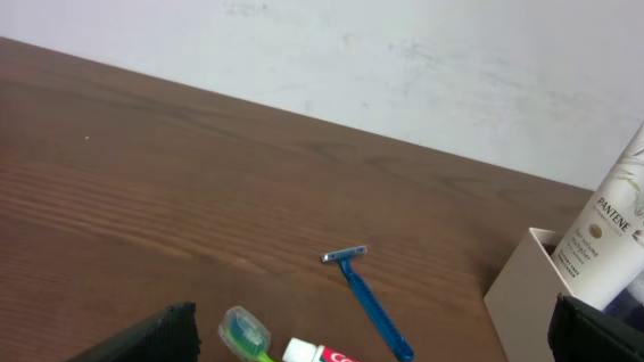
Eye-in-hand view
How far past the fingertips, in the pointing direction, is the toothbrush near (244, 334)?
107mm
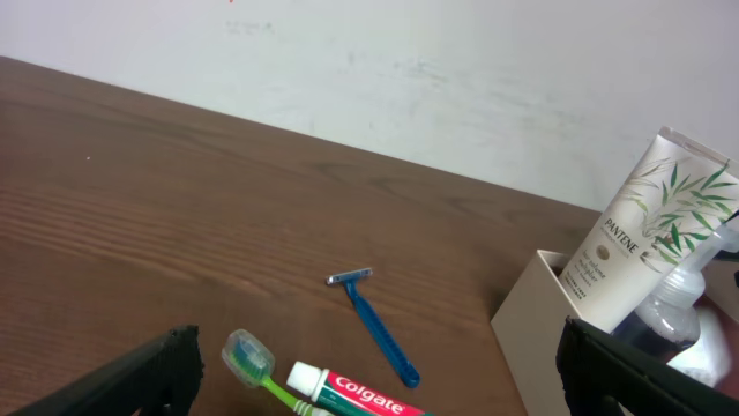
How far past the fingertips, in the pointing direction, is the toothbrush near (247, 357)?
107mm
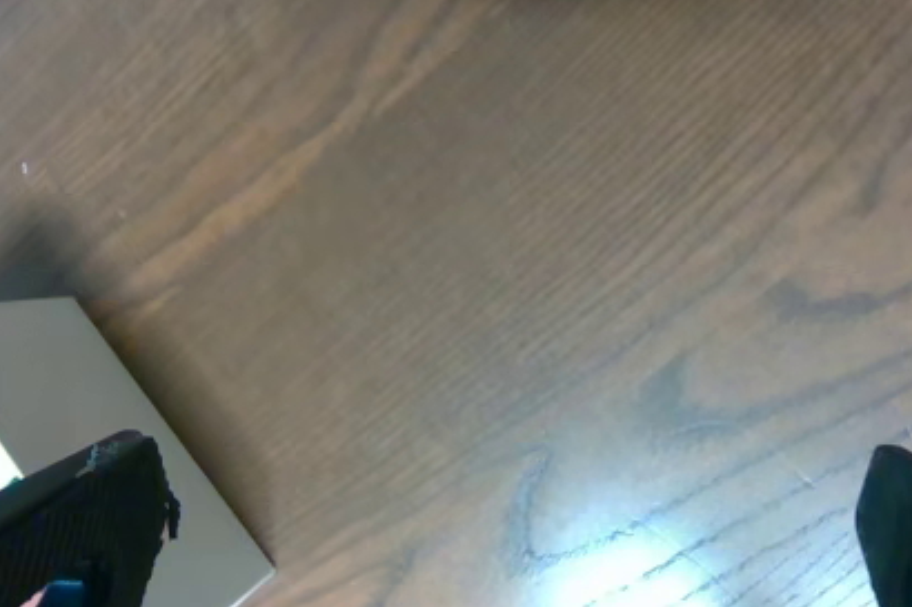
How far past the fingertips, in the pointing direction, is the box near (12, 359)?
206mm
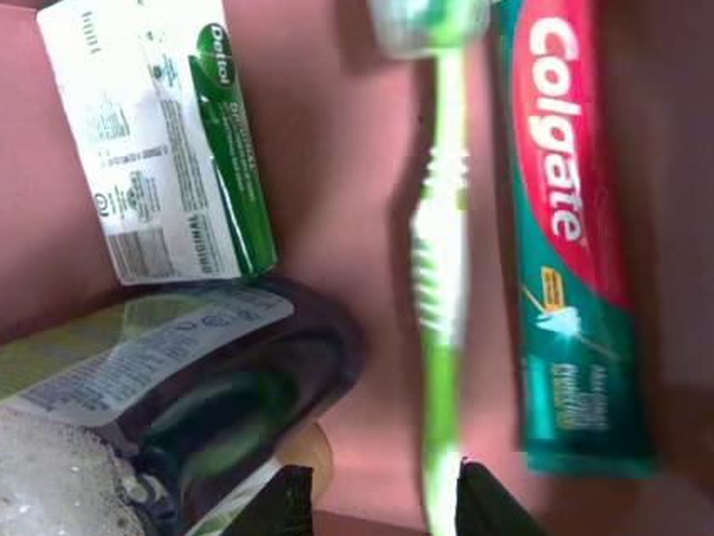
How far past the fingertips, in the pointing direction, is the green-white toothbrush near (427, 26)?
74mm
